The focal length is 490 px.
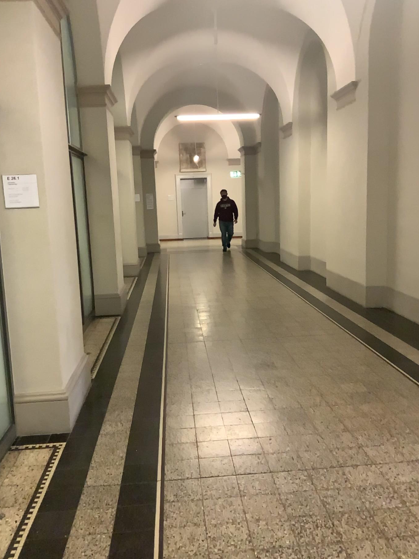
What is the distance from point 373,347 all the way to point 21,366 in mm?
3237

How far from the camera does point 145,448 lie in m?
3.07

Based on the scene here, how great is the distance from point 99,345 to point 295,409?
6.63 feet

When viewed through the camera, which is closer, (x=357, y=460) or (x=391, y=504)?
(x=391, y=504)

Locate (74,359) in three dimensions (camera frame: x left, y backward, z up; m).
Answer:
(1.03, -3.74, -0.60)

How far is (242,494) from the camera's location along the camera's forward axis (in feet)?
8.49

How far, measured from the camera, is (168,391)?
3.98 meters

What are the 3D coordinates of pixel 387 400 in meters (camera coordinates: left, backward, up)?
(-1.32, -3.65, -0.90)

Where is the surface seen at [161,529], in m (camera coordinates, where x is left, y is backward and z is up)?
(0.23, -2.36, -1.19)

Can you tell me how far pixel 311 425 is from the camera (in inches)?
130

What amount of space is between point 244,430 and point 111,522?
1.14m

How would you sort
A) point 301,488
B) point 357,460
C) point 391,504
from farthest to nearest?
point 357,460 → point 301,488 → point 391,504

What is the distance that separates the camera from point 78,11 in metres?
3.87

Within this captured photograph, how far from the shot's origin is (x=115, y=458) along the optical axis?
2981mm

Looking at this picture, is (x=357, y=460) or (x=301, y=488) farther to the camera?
(x=357, y=460)

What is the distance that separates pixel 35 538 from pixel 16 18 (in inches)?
114

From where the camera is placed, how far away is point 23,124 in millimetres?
3061

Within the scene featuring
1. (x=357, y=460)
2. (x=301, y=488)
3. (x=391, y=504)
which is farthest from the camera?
(x=357, y=460)

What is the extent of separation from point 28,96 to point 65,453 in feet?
7.29

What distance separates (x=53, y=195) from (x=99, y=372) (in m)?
1.85

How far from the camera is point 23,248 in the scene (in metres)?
3.20

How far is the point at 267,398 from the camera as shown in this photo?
12.4 ft
